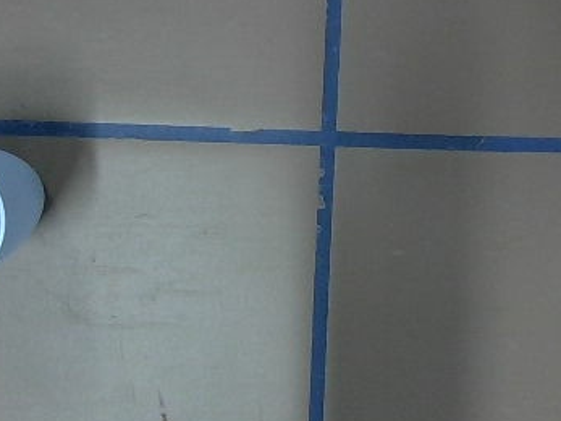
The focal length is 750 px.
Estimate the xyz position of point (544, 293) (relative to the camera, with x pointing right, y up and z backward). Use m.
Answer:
(0.176, -0.055, -0.499)

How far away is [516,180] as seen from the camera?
1.603 feet

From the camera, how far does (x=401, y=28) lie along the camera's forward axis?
47.5cm

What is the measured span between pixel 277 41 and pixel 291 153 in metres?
0.072

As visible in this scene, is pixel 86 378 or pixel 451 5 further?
pixel 86 378

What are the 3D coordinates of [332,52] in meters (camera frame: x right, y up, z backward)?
(0.033, 0.101, -0.478)

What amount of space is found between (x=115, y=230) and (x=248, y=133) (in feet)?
0.354

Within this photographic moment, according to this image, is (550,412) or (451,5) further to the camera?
(550,412)

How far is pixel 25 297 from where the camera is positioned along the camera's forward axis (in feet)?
1.644

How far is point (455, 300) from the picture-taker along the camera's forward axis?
500 millimetres

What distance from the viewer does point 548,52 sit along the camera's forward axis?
0.477 metres

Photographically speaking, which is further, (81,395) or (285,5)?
(81,395)

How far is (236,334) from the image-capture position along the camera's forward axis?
1.652ft

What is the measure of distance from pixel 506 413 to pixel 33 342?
0.322 metres

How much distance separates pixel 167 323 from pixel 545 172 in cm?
26.8

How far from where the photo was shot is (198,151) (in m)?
0.487

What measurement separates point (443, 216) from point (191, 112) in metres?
0.178

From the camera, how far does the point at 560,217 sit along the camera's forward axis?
492 millimetres

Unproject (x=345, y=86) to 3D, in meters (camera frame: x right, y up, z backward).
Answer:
(0.042, 0.080, -0.481)

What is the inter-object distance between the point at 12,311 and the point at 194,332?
122mm

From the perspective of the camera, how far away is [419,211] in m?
0.492
